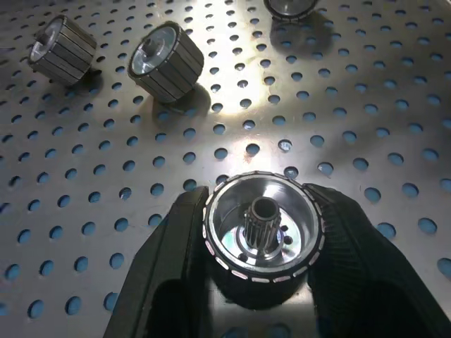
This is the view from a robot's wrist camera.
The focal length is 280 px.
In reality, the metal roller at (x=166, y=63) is 3.6 centimeters wide.
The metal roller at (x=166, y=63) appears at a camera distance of 13.2 centimeters.
